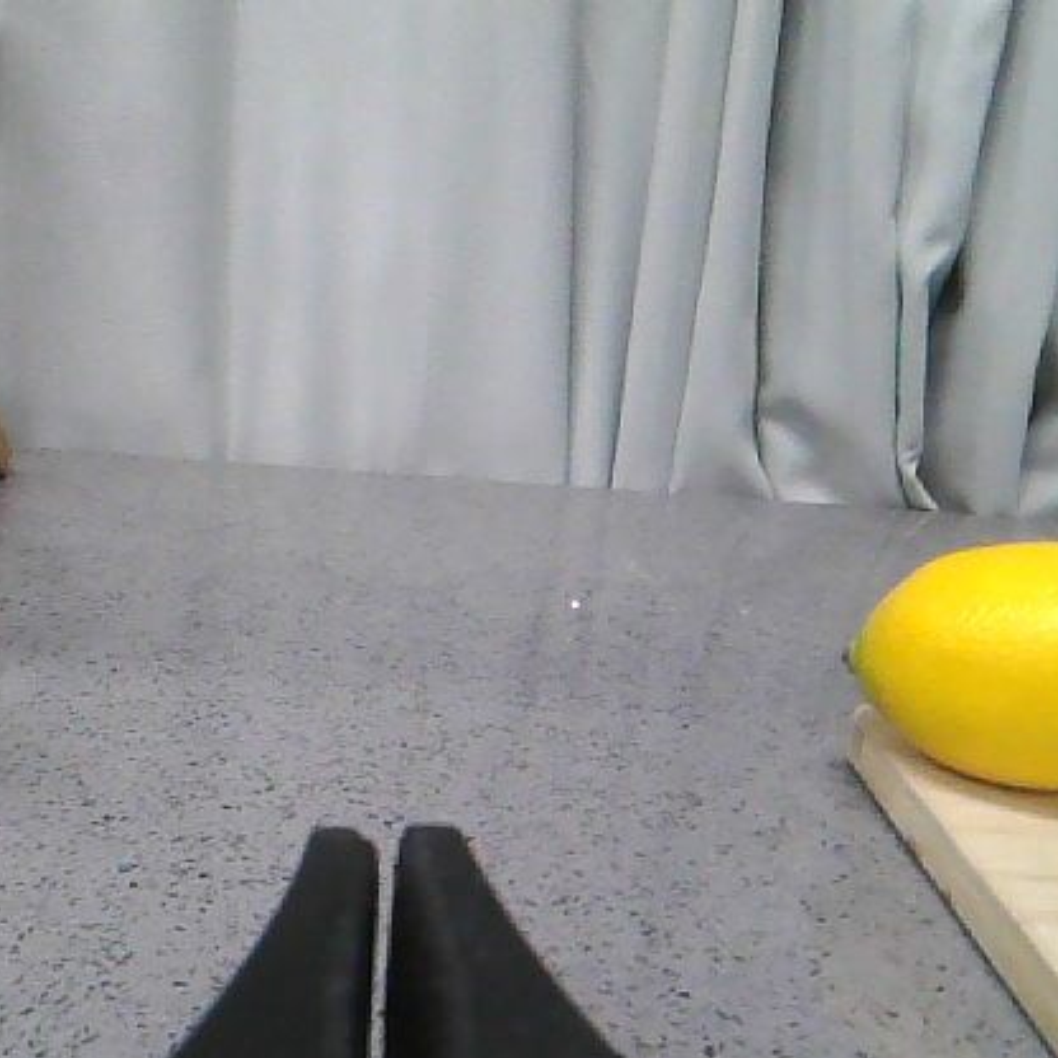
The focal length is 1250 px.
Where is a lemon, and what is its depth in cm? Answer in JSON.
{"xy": [1028, 662], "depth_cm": 32.1}
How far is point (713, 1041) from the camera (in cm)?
26.9
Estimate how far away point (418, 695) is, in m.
0.427
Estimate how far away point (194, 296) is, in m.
0.690
